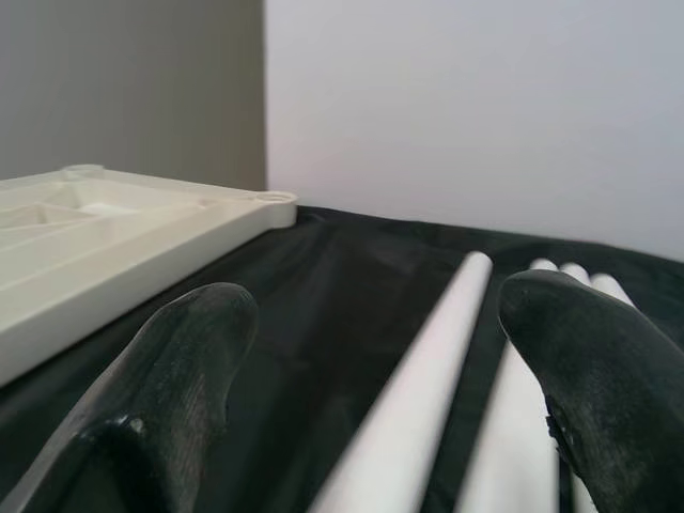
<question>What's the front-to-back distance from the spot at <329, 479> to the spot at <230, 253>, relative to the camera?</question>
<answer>In this image, the spot at <230, 253> is behind the spot at <329, 479> by roughly 278 millimeters.</answer>
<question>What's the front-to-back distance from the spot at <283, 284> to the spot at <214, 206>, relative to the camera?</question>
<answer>In this image, the spot at <214, 206> is behind the spot at <283, 284> by roughly 136 millimeters.</answer>
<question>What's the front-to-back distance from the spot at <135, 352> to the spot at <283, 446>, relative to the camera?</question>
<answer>In this image, the spot at <283, 446> is behind the spot at <135, 352> by roughly 138 millimeters.</answer>
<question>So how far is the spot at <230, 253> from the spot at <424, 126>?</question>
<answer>The distance from the spot at <230, 253> to the spot at <424, 126> is 275 millimeters.</answer>
